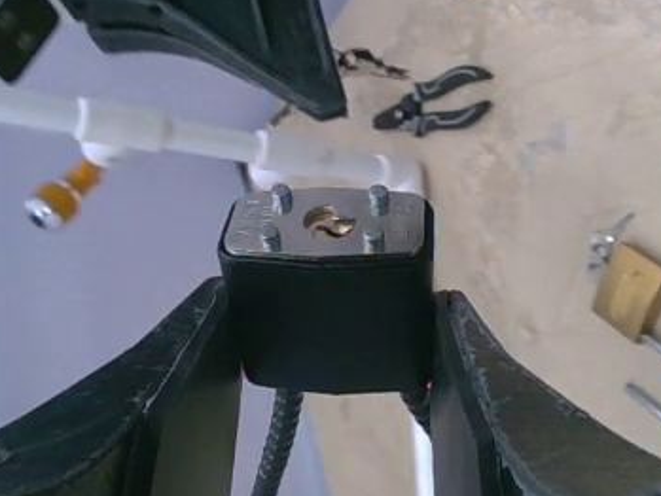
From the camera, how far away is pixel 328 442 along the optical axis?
0.903 m

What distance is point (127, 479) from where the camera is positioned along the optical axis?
3.08 inches

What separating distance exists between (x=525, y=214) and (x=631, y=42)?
0.534 ft

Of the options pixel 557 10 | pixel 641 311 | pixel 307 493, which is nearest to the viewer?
pixel 641 311

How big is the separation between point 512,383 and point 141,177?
3.291 feet

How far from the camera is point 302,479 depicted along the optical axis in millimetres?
920

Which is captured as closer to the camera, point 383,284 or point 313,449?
point 383,284

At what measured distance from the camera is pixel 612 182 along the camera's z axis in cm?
58.9

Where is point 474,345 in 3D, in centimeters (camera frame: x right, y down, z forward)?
(2.0, 1.3, 11.2)

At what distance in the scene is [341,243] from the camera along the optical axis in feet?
0.409

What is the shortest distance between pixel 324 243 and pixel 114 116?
533mm

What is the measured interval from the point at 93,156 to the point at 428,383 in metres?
0.559

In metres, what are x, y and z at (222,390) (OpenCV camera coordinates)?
(-0.015, 0.020, 0.121)

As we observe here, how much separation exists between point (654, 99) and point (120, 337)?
24.15 inches

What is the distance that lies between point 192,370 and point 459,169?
25.74 inches

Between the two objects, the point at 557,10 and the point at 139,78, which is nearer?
the point at 557,10

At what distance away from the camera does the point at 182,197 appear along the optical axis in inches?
42.30

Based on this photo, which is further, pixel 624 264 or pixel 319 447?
pixel 319 447

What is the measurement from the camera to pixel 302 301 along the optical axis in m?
0.128

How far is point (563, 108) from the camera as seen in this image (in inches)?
24.99

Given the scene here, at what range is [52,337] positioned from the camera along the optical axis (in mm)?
877

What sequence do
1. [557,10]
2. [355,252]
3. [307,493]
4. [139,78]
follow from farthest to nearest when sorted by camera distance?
[139,78]
[307,493]
[557,10]
[355,252]

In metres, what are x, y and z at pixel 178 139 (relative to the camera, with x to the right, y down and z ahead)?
(-0.120, -0.087, 0.652)
